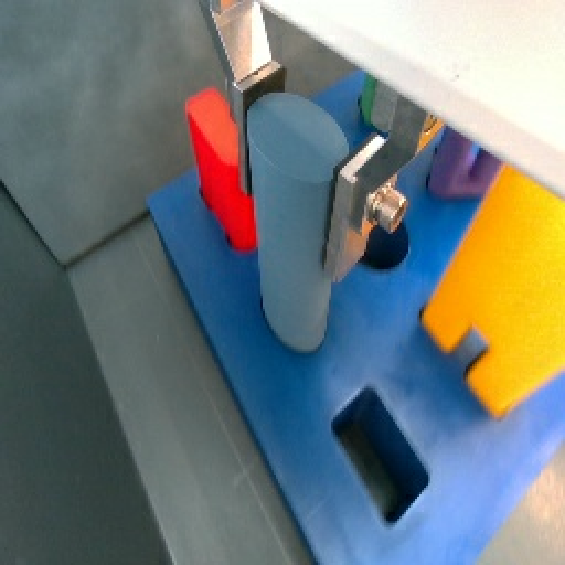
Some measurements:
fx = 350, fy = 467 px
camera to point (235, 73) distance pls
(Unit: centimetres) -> 13.2 centimetres
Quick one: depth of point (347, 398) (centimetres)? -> 18.0 centimetres
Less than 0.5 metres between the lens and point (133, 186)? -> Yes
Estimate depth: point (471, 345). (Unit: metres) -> 0.189 metres
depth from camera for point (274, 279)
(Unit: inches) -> 6.2 inches
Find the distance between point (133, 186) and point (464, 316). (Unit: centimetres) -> 25.4 centimetres
